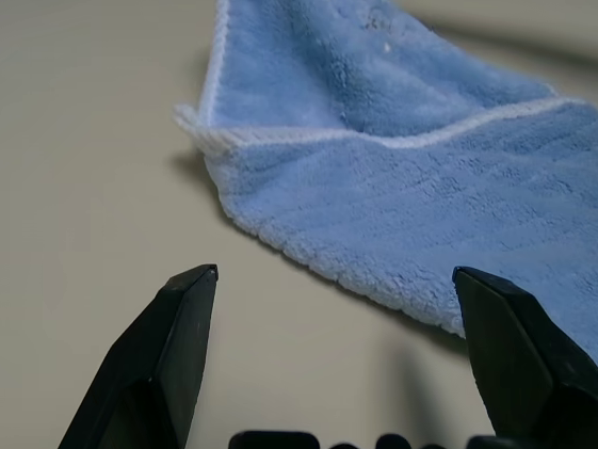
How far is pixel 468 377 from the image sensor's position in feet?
0.424

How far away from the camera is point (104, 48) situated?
313mm

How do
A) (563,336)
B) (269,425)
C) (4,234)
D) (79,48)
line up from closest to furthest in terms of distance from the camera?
(563,336) → (269,425) → (4,234) → (79,48)

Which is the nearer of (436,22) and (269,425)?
(269,425)

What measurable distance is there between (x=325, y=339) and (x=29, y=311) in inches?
4.05

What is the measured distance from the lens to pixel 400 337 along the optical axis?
13.9cm

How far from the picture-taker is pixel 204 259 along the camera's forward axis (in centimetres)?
16.2

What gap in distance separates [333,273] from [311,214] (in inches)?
1.18

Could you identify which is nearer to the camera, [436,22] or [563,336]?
[563,336]

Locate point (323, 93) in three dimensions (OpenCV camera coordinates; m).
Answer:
(0.013, -0.072, 0.236)

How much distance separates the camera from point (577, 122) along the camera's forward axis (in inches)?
8.39

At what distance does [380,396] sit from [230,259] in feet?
0.242

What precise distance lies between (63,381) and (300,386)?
0.072m

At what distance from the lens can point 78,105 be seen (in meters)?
0.251

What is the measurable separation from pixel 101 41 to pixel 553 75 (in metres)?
0.325

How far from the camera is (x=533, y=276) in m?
0.155

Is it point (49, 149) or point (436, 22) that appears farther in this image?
point (436, 22)

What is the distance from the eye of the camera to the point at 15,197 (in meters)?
0.188

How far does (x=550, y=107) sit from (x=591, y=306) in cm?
11.5

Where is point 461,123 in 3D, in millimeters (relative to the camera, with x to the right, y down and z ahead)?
(84, -52, 220)

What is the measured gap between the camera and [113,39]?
325 mm

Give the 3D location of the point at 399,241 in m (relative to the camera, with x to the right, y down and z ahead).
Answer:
(0.039, 0.007, 0.164)

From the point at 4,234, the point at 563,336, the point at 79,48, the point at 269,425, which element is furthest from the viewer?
the point at 79,48
